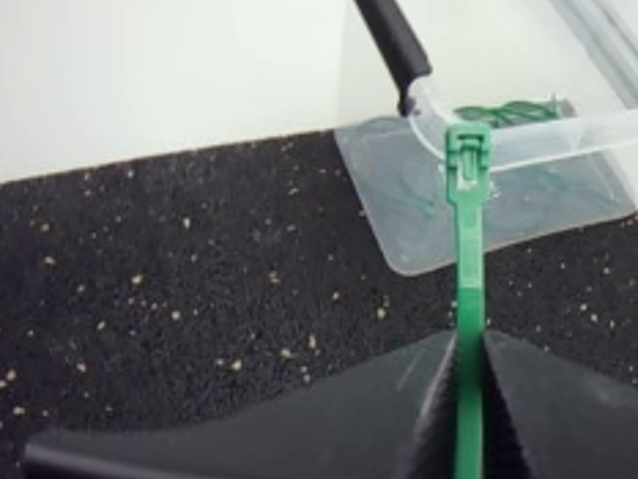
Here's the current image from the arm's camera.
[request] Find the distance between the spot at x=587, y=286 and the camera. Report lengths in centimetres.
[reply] Approximately 43.4 cm.
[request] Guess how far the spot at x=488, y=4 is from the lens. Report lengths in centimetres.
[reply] 42.2 cm from the camera.
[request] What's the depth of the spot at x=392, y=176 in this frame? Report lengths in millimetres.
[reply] Around 379 mm.
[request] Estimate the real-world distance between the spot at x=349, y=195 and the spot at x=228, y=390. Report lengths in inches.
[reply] Around 6.6 in, point to point.
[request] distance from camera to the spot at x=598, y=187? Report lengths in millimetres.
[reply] 403 mm, roughly.
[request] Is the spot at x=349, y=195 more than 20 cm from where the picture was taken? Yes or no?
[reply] Yes
